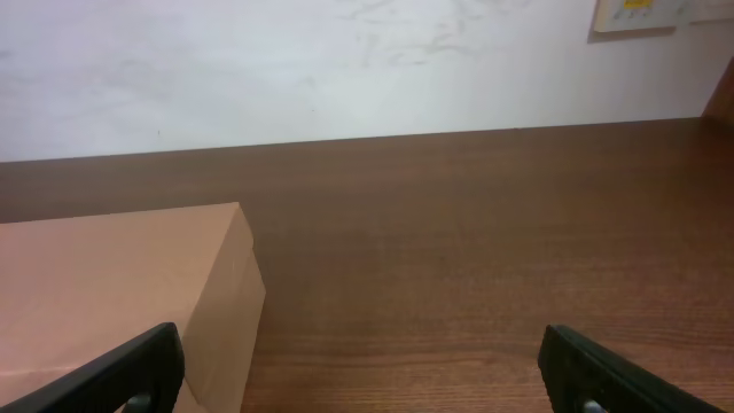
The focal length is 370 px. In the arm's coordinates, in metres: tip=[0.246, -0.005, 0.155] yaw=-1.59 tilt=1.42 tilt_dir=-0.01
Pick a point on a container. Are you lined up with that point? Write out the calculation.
Container: pixel (115, 287)
Where the gripper would land, going straight down: below the picture
Offset right in the picture ≈ -0.150 m
Offset up in the picture ≈ 0.091 m
Picture right, in the arm's axes = (cos(yaw), sin(yaw)) = (cos(-1.59), sin(-1.59)) = (-0.019, -1.000)
Picture up, in the arm's axes = (-sin(yaw), cos(yaw)) = (1.000, -0.019)
Move = offset right · picture right + offset up · picture up = -0.150 · (-0.019, -1.000) + 0.091 · (1.000, -0.019) = (0.094, 0.148) m
Target = tip + move = (0.246, -0.005) + (0.094, 0.148) = (0.340, 0.143) m
Distance to move = √(0.094² + 0.148²) = 0.175 m
Lined up (within 0.02 m)? 0.175 ≥ 0.02, so no
